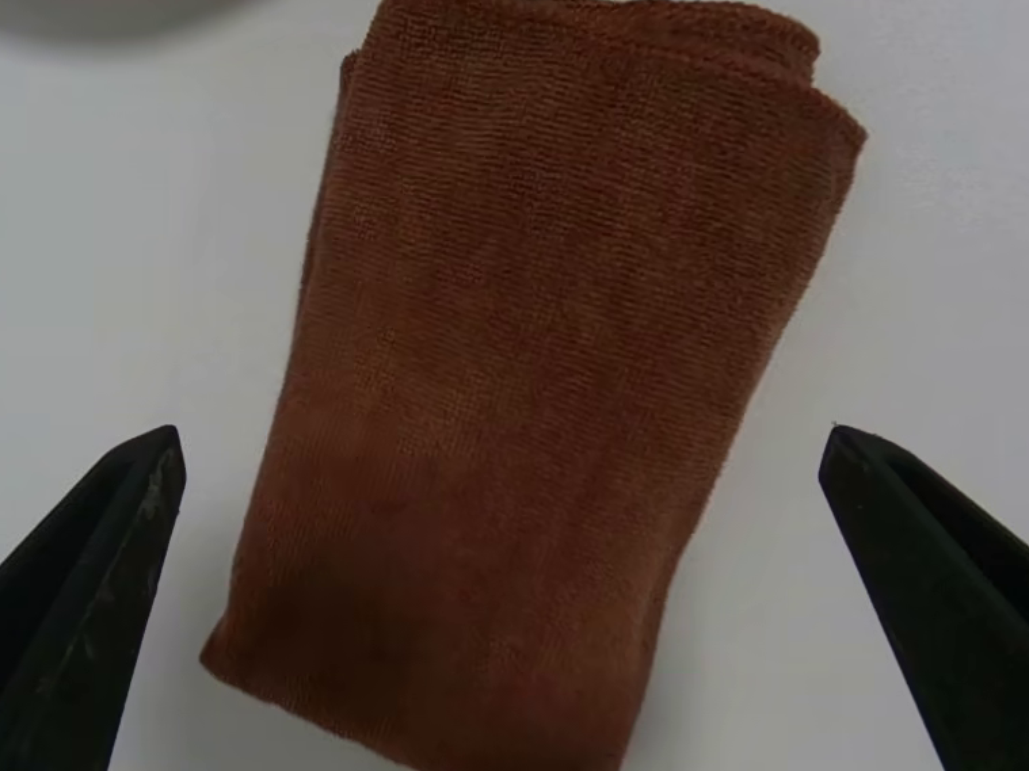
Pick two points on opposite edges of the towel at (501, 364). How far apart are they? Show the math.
True size ≈ 9.3 cm
Opposite edges: (301, 285), (727, 454)
Size in the image = sqrt((727 - 301)^2 + (454 - 285)^2) = 458 px
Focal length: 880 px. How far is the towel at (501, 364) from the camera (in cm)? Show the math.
Distance = focal length * true size / size in the image = 880 * 9.3 / 458 = 17.9 cm
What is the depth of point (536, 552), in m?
0.17
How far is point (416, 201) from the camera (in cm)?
16.6
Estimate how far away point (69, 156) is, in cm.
23.0
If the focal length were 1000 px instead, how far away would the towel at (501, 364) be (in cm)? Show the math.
Distance = focal length * true size / size in the image = 1000 * 9.3 / 458 = 20.3 cm
